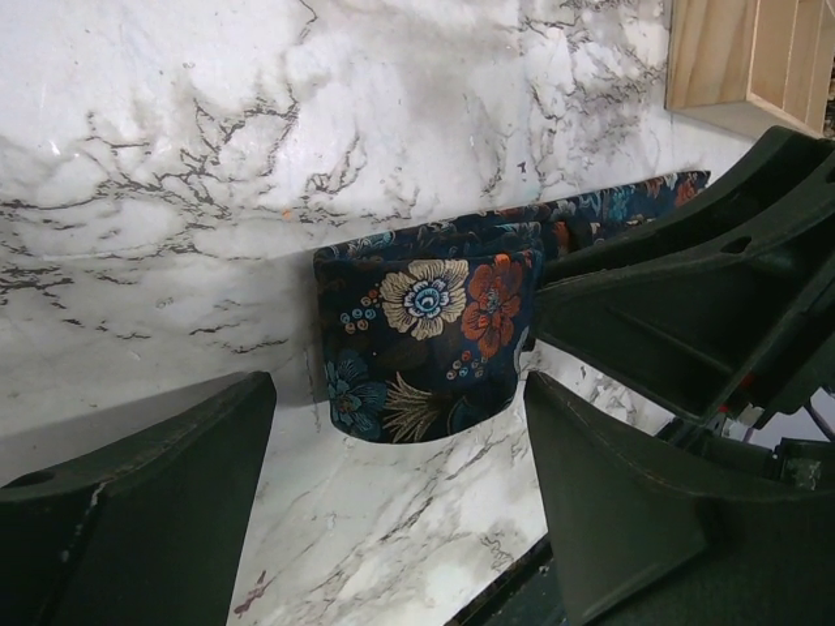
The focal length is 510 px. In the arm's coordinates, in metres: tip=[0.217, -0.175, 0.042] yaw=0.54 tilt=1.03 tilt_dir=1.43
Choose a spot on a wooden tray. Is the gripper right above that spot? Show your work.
Wooden tray: pixel (749, 59)
Spot straight below the gripper: (398, 384)
Error right in the picture: about 0.275 m
Error up in the picture: about 0.153 m
Picture right, in the arm's axes = (cos(yaw), sin(yaw)) = (cos(0.54), sin(0.54)) = (0.858, 0.514)
Picture up, in the arm's axes = (-sin(yaw), cos(yaw)) = (-0.514, 0.858)
Move = error right * picture right + error up * picture up = 0.275 * (0.858, 0.514) + 0.153 * (-0.514, 0.858) = (0.157, 0.273) m
Target = tip + move = (0.217, -0.175) + (0.157, 0.273) = (0.374, 0.098) m
Distance to move = sqrt(0.157^2 + 0.273^2) = 0.315 m
Lined up (within 0.02 m)? 0.315 >= 0.02, so no
